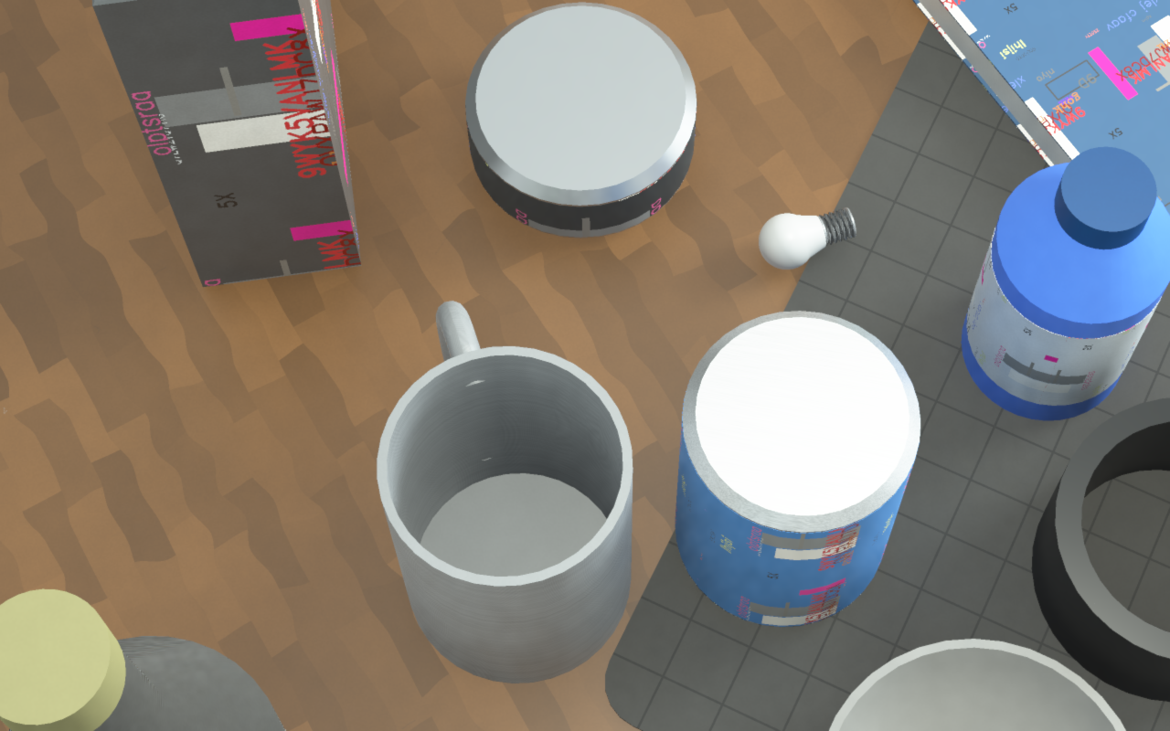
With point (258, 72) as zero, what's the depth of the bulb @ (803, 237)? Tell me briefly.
Approximately 4.6 inches.

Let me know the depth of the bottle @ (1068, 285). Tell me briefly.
29.6 inches, roughly.

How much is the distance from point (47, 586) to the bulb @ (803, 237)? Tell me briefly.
~11.7 inches

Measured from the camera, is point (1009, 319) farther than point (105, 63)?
Nope.

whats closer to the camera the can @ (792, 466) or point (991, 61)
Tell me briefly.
Should be the can @ (792, 466).

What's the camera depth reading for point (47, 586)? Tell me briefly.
About 32.3 inches from the camera.

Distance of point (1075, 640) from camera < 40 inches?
Yep.

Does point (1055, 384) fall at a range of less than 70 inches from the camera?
Yep.

